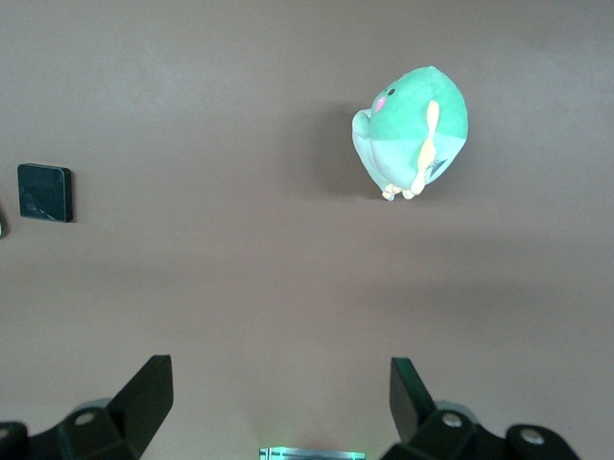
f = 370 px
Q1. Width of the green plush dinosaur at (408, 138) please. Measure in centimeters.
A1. 10.5 centimeters

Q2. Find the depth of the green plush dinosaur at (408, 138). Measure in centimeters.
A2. 37.4 centimeters

